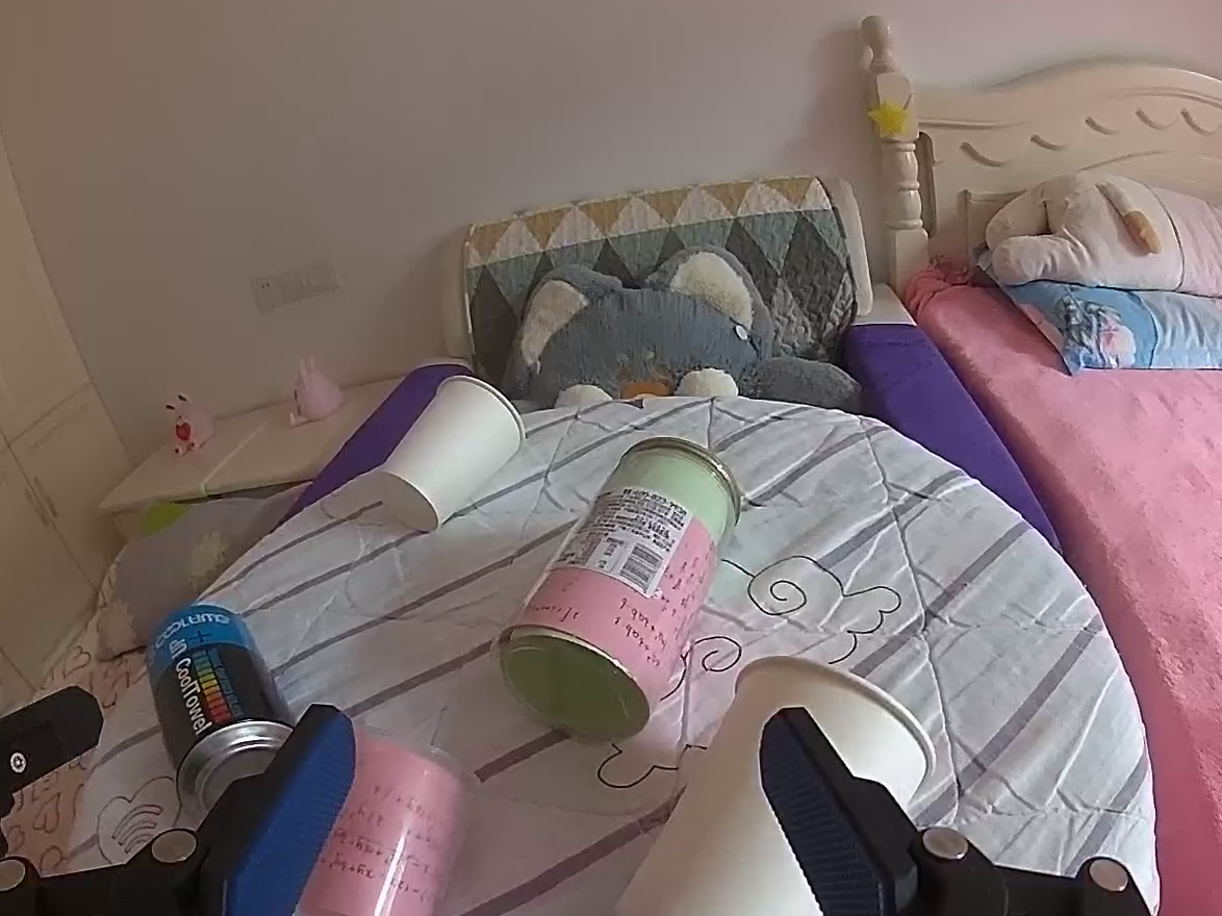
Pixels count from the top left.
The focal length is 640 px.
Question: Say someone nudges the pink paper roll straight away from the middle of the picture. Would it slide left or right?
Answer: left

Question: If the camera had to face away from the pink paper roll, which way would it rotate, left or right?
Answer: right

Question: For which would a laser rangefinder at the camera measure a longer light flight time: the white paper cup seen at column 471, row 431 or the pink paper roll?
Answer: the white paper cup

